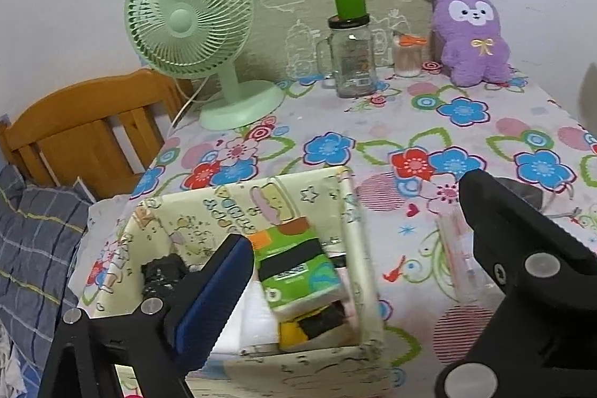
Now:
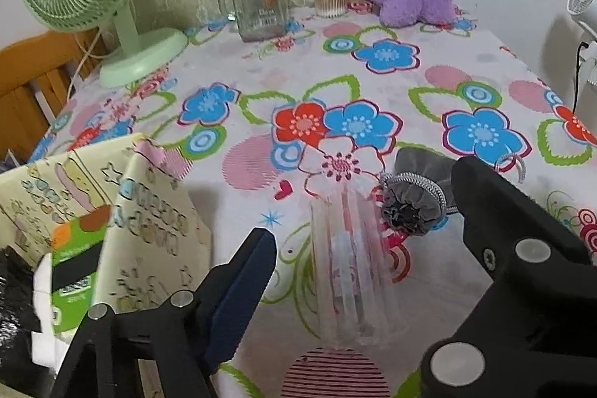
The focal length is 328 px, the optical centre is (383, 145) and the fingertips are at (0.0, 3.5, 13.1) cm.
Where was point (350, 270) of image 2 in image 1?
[473, 255]
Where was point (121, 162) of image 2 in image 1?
[321, 186]
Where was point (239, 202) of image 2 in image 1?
[380, 220]
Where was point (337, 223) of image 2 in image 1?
[461, 227]
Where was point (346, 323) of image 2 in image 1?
[477, 286]
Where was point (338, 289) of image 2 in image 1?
[469, 266]
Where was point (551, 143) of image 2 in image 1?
[590, 172]
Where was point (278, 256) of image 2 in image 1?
[418, 253]
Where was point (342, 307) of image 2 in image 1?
[473, 276]
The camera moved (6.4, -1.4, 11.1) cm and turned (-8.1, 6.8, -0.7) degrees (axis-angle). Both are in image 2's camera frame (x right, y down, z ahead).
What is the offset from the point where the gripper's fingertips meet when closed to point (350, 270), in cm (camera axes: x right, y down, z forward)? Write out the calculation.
In image 1: (473, 255)
Lens distortion: too large to triangulate
Depth by eye ~ 17.0 cm
Right of the camera ~ -1.8 cm
Down from the camera ~ 6.9 cm
From the fingertips = (right, down, depth) - fingertips = (-1.8, 6.9, 17.0) - (0.0, 3.5, 13.1) = (-1.8, 3.4, 3.9) cm
Would closing now pinch that exact spot? no
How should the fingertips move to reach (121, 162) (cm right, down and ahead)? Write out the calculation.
In image 1: (321, 186)
Lens distortion: too large to triangulate
Depth by eye ~ 13.5 cm
Right of the camera ~ -14.1 cm
Down from the camera ~ 0.9 cm
From the fingertips = (right, down, depth) - fingertips = (-14.1, 0.9, 13.5) - (0.0, 3.5, 13.1) = (-14.1, -2.6, 0.4) cm
Would closing now pinch that exact spot? no
